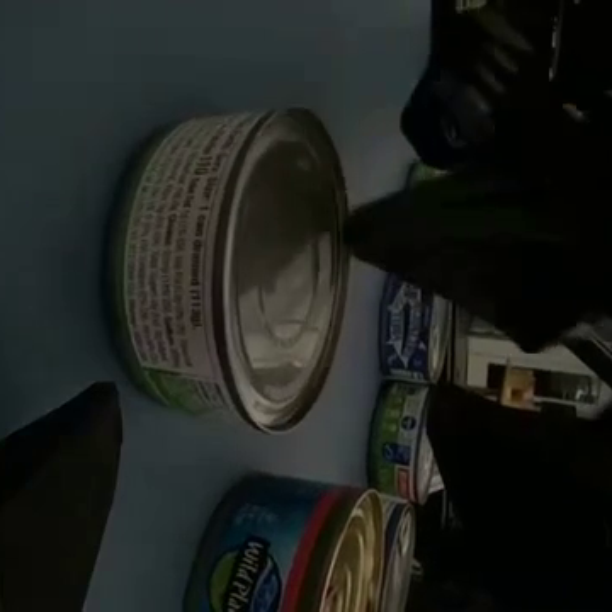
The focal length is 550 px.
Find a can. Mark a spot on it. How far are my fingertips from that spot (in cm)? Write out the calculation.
Where the fingertips would meet: pixel (277, 407), depth ≈ 11.0 cm
Can: pixel (228, 257), depth ≈ 11.6 cm
Forward = object depth - fingertip depth = 11.6 - 11.0 = 0.6 cm
Right of the fingertips ≈ -1.0 cm
Down from the fingertips ≈ -3.0 cm
Distance = √(forward² + right² + down²) = √(0.6² + (-1.0)² + (-3.0)²) = 3.2 cm
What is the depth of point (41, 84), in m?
0.112
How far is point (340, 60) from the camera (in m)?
0.262
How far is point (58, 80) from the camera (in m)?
0.115
